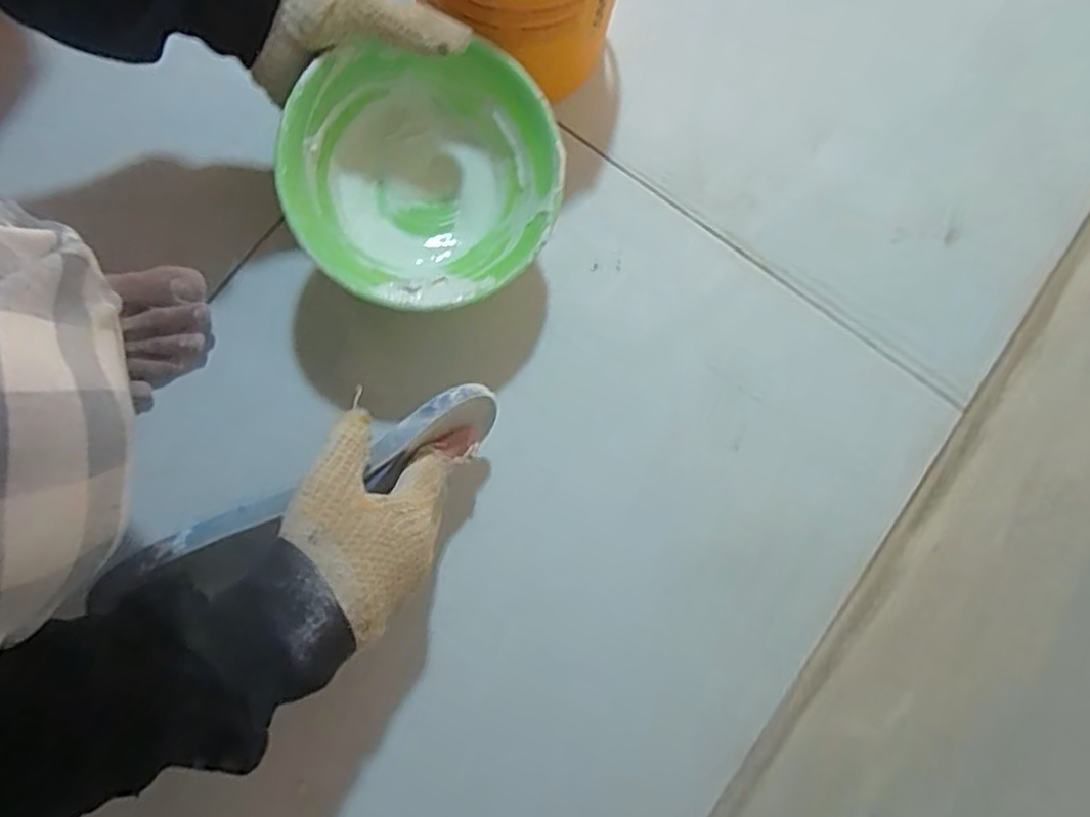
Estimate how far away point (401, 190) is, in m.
0.394
